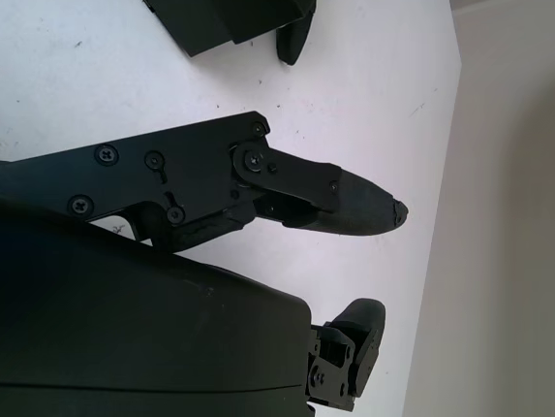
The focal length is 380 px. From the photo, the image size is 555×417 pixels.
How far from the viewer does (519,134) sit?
0.864 metres

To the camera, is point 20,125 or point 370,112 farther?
point 370,112

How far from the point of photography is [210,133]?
84 millimetres

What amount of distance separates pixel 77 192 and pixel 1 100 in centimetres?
10.6

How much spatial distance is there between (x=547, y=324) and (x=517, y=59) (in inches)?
26.12

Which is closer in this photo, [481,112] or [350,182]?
[350,182]

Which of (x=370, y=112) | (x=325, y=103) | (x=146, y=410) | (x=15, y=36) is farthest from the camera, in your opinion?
(x=370, y=112)

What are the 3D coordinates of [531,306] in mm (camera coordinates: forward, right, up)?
(694, 471, -183)

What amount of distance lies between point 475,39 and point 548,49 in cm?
18.7

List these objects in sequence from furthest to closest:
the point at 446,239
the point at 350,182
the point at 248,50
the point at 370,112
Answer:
1. the point at 446,239
2. the point at 370,112
3. the point at 248,50
4. the point at 350,182

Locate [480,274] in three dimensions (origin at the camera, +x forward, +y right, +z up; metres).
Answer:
(0.765, 0.414, -0.135)

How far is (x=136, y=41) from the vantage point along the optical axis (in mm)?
183

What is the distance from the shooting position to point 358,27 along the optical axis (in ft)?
1.284

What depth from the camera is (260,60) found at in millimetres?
259

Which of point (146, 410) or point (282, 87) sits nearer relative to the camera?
point (146, 410)

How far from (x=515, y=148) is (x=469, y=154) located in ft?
0.319

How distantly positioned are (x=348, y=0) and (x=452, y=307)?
63.1cm

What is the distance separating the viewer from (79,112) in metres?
0.163

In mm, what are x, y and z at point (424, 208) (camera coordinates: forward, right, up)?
(610, 238, -1)

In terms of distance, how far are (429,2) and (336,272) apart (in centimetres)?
50.8

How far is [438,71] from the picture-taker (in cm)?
67.3

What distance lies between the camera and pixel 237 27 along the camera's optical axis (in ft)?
0.581

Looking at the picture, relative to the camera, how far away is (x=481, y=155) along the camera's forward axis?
88.5 centimetres
